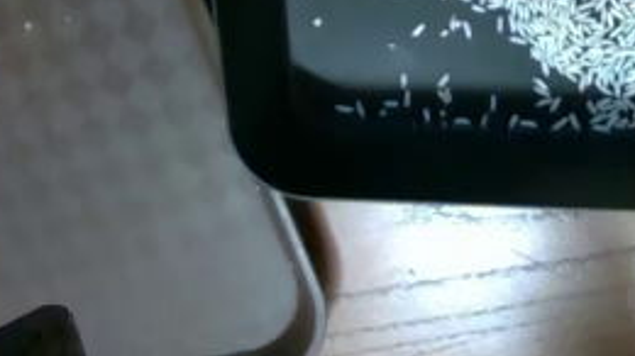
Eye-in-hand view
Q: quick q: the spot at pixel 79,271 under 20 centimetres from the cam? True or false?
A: false
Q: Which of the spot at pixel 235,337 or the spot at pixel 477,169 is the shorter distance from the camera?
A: the spot at pixel 477,169
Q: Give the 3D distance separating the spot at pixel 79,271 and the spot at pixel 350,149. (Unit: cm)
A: 13.9 centimetres
